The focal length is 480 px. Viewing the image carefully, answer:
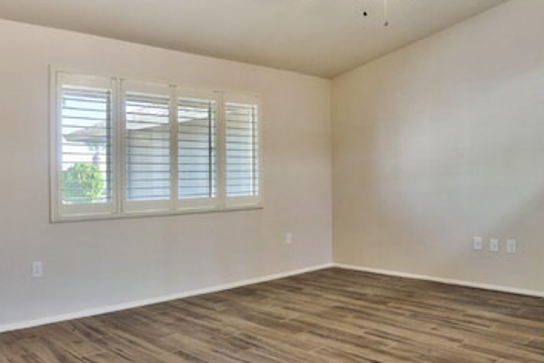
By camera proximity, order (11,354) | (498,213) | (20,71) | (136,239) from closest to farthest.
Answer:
(11,354)
(20,71)
(136,239)
(498,213)

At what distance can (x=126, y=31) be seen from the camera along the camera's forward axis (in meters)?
4.32

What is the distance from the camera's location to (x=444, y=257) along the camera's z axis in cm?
602

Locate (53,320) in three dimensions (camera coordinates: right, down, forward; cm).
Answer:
(-194, 124, 397)

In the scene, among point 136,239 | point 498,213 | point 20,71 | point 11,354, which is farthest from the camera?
point 498,213

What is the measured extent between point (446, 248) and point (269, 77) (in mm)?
2923

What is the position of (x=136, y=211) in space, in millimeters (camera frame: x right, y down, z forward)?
(-1366, 301, 4600)

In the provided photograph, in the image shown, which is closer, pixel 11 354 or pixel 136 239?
pixel 11 354

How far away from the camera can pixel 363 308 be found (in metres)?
4.81

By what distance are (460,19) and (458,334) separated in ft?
11.4

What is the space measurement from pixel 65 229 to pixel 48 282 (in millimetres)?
482

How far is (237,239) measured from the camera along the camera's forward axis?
5.64 metres

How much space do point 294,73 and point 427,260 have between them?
9.39ft

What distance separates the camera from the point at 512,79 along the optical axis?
5.54m

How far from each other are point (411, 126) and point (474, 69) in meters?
0.92

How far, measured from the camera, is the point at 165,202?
4.89 m

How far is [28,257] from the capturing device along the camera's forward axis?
383 cm

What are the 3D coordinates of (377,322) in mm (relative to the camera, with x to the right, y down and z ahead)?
(880, 1227, 4359)

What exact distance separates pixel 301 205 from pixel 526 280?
2561 mm

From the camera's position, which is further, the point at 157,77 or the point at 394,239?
the point at 394,239

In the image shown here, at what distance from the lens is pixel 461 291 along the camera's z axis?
5571mm

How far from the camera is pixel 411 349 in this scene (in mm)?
3676
